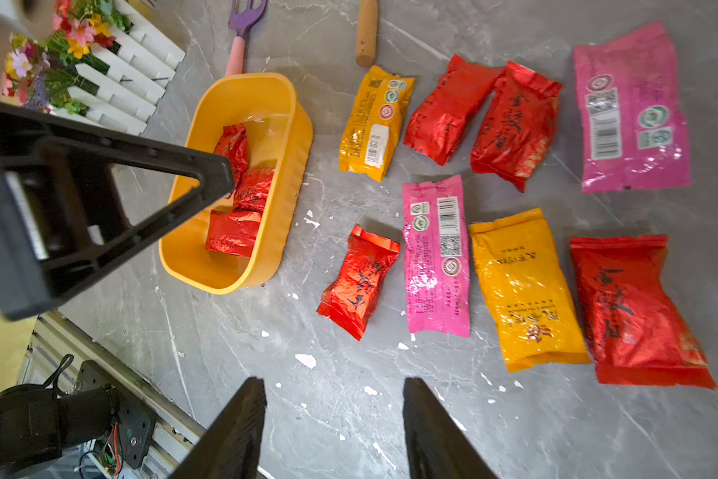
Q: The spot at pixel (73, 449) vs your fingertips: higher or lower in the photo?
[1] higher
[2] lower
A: 2
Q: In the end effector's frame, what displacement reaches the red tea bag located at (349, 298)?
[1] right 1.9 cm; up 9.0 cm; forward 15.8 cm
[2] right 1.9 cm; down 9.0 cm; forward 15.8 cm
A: 2
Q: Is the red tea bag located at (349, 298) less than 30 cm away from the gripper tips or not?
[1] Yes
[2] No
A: 1
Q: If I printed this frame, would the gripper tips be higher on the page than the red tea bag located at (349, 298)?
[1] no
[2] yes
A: 1
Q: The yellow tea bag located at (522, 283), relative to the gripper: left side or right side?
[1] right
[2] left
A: 1
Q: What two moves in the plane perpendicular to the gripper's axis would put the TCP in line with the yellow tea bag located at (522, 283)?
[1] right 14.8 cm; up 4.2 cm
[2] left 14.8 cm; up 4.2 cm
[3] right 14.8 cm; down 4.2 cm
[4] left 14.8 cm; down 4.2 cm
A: 3
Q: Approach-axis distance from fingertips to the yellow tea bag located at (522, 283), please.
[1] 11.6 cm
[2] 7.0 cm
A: 1
